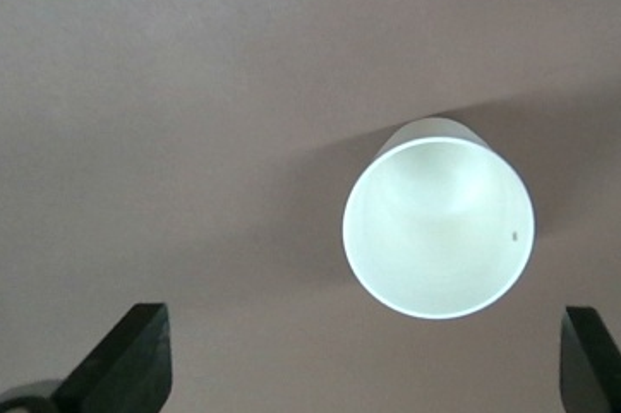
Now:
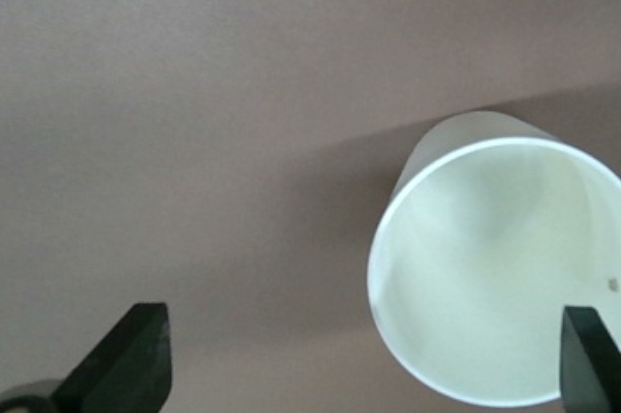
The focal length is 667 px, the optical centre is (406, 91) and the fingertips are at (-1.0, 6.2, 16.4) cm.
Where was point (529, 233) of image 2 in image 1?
[465, 207]
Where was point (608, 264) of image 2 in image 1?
[512, 224]
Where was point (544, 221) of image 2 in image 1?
[476, 198]
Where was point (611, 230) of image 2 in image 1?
[513, 199]
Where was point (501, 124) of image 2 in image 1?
[441, 126]
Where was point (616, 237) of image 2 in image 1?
[515, 204]
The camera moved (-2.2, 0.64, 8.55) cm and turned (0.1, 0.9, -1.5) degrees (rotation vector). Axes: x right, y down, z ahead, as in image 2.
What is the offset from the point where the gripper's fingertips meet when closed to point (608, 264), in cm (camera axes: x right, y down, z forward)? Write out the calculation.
Same point in image 1: (512, 224)
Lens distortion: small
With the camera's turn undone = (512, 224) rotated by (-0.1, -0.9, 1.5) degrees = (498, 227)
Shift in x = 498 - 608 = -110 px
Pixels from centre = 498 - 406 = 92 px
Depth = (focal length * move right - pixels from centre * move ahead) / shift = (667 * (-2.2) - 92 * 8.55) / (-110) = (-1467.4 - 786.6) / (-110) = -2254 / (-110) = 20.5 cm
Right of the camera = (x - centre x) * depth / focal length = (608 - 406) * 20.5 / 667 = 6.2 cm
Down from the camera = (y - centre y) * depth / focal length = (264 - 91) * 20.5 / 667 = 5.3 cm
Offset = (right, down, depth) - fingertips = (6.2, 5.3, 20.5) - (-1.0, 6.2, 16.4) = (7.2, -0.9, 4.1) cm
If I closed now, would that point be between the fingertips? no
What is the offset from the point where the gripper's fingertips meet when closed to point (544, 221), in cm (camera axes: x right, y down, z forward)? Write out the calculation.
Same point in image 1: (476, 198)
Lens distortion: small
With the camera's turn undone = (476, 198) rotated by (-0.1, -0.9, 1.5) degrees = (463, 201)
Shift in x = 463 - 544 = -81 px
Pixels from centre = 463 - 406 = 57 px
Depth = (focal length * move right - pixels from centre * move ahead) / shift = (667 * (-2.2) - 57 * 8.55) / (-81) = (-1467.4 - 487.35) / (-81) = -1954.75 / (-81) = 24.1 cm
Right of the camera = (x - centre x) * depth / focal length = (544 - 406) * 24.1 / 667 = 5.0 cm
Down from the camera = (y - centre y) * depth / focal length = (221 - 91) * 24.1 / 667 = 4.7 cm
Offset = (right, down, depth) - fingertips = (5.0, 4.7, 24.1) - (-1.0, 6.2, 16.4) = (6.0, -1.5, 7.7) cm
If I closed now, would that point be between the fingertips? no
